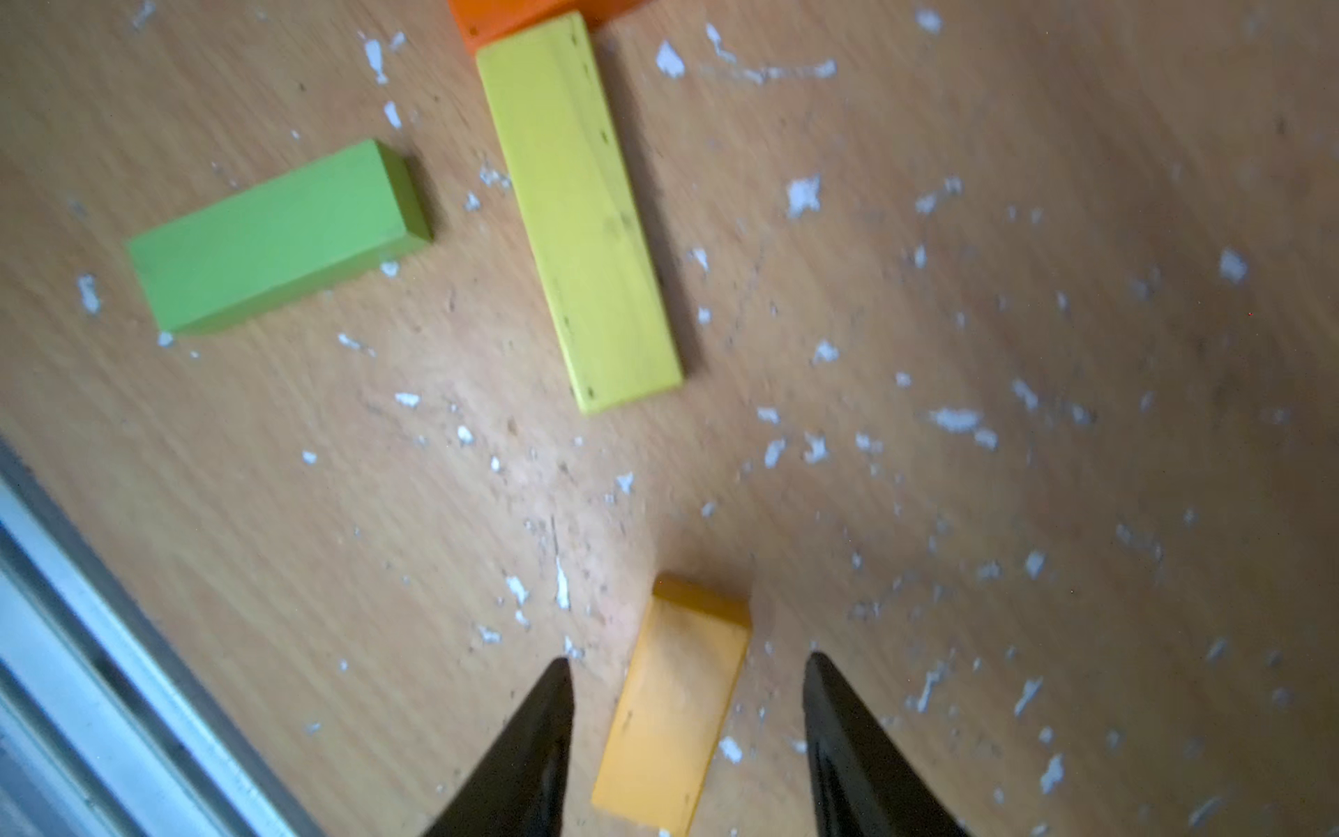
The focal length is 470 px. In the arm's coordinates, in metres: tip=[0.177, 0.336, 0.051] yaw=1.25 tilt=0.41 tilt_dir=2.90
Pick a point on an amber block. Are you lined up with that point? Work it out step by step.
Amber block: pixel (673, 704)
Where the gripper would land: (679, 614)
Gap right in the picture: about -0.002 m
Gap up in the picture: about -0.023 m
Picture right, in the arm's axes = (cos(yaw), sin(yaw)) = (cos(1.25), sin(1.25)) = (0.315, 0.949)
Picture up, in the arm's axes = (-sin(yaw), cos(yaw)) = (-0.949, 0.315)
Move = gap right * picture right + gap up * picture up = -0.002 * (0.315, 0.949) + (-0.023) * (-0.949, 0.315) = (0.021, -0.009) m
Target = tip + move = (0.177, 0.336) + (0.021, -0.009) = (0.198, 0.327) m
Length of the move = sqrt(0.021^2 + (-0.009)^2) = 0.023 m
Lined up (within 0.02 m)? 0.023 >= 0.02, so no
